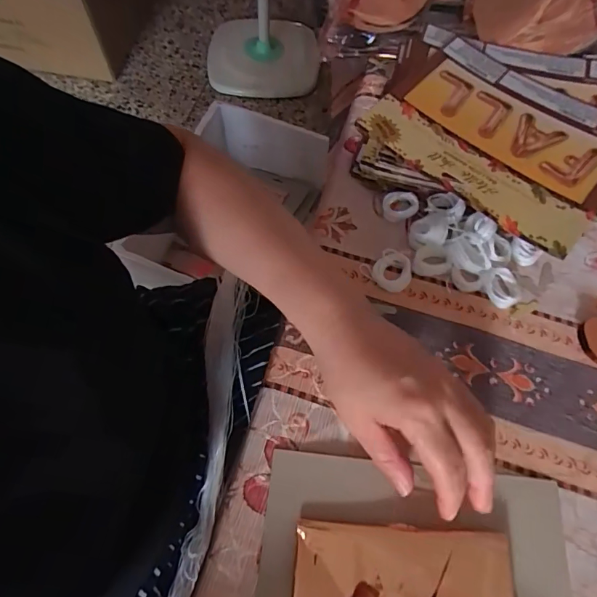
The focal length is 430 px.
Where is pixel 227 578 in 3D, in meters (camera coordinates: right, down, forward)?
(-0.043, 0.172, 0.263)

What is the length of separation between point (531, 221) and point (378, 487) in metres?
0.228

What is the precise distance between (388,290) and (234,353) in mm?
226

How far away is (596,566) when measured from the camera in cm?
27.3

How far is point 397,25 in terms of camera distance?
0.444 meters

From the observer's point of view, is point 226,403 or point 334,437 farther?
point 226,403

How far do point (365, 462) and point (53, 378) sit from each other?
0.991ft

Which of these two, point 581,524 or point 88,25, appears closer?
point 581,524

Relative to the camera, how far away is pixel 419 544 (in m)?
0.271

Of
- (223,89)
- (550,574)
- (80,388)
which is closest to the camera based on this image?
(550,574)

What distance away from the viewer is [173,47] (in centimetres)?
138.8

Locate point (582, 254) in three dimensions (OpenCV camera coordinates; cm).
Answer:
(24.5, -3.8, 36.9)

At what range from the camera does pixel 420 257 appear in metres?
0.352

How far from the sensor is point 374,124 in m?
0.358

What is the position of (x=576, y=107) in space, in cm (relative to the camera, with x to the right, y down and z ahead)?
(24.6, -16.9, 37.8)

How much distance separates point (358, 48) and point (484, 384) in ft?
1.214

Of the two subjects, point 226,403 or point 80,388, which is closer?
point 80,388

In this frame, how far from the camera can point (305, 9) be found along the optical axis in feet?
4.680

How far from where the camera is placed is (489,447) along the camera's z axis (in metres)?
0.253

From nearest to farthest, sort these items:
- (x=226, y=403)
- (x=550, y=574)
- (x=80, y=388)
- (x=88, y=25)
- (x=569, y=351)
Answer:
(x=550, y=574), (x=569, y=351), (x=80, y=388), (x=226, y=403), (x=88, y=25)

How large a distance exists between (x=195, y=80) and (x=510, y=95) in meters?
1.223

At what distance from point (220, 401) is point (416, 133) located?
347 millimetres

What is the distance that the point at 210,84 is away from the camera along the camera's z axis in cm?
135.5
